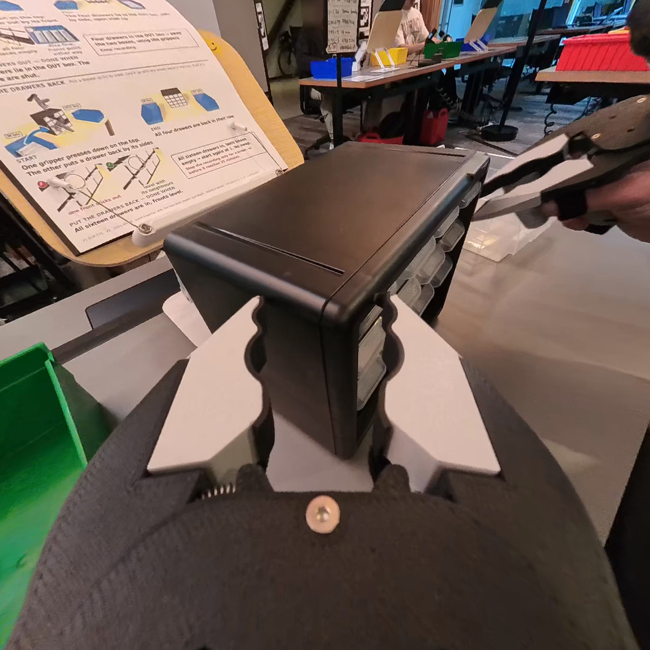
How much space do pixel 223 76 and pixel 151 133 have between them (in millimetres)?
145

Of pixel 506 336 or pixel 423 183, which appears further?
pixel 506 336

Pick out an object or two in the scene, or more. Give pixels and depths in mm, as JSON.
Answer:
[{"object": "green bin", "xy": [31, 439], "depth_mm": 320}, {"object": "grey table", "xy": [527, 351], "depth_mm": 356}, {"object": "instruction board", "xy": [123, 123], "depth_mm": 310}, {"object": "black cabinet", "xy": [327, 218], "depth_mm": 195}]

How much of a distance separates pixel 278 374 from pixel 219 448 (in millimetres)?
157

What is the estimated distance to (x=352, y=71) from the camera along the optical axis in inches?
93.76

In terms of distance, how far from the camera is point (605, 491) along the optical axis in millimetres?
249

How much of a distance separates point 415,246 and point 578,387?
0.30 metres

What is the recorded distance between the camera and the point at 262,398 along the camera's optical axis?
0.250ft

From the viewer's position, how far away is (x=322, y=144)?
3385mm

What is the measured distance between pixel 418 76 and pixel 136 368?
10.501 feet

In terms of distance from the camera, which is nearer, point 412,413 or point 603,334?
point 412,413

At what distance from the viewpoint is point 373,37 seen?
2.13 metres

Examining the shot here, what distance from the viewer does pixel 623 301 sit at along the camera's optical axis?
1.323 ft

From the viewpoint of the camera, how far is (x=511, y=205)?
285 millimetres

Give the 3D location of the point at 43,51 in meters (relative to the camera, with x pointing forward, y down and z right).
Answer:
(0.286, -0.286, -0.295)

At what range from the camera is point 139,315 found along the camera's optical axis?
466 mm

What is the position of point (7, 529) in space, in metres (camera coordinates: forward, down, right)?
(0.261, 0.196, -0.304)

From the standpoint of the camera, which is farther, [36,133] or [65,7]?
[65,7]
